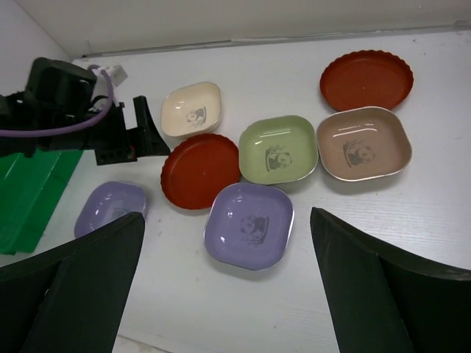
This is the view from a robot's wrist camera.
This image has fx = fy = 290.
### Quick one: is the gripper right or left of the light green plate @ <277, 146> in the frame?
Left.

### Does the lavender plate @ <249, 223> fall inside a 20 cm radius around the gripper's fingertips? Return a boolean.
False

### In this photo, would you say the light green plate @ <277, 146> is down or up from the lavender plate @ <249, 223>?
Up.

